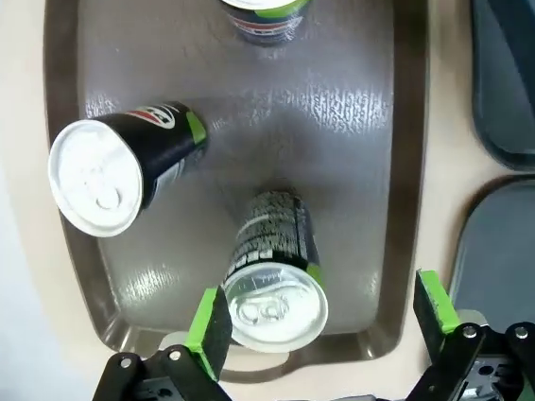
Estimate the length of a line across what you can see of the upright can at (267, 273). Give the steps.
Actual span ≈ 4.5 cm
Endpoints: (222, 282), (317, 264)
Span in pixels = √((317 − 222)² + (282 − 264)²) = 97 px
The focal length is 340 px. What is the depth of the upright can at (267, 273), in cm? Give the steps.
Depth = focal length × actual span / span in pixels = 340 × 4.5 / 97 = 15.8 cm
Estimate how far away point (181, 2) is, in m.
0.216
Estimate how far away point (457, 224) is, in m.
0.281
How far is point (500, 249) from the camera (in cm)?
28.9
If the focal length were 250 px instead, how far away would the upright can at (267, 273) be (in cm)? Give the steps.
Depth = focal length × actual span / span in pixels = 250 × 4.5 / 97 = 11.6 cm
